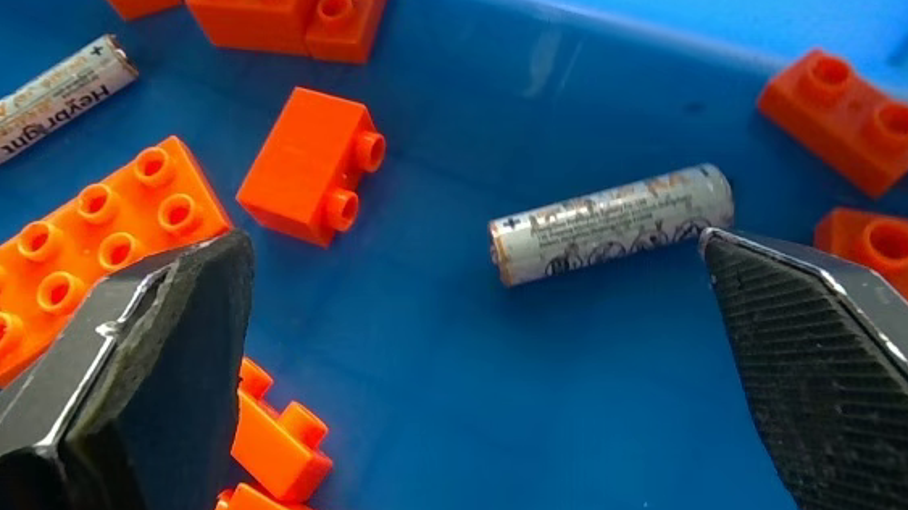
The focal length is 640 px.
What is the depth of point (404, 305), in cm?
13.7
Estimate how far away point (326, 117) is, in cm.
14.4
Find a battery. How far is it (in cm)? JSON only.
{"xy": [613, 223], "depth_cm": 12.4}
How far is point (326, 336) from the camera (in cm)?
13.7
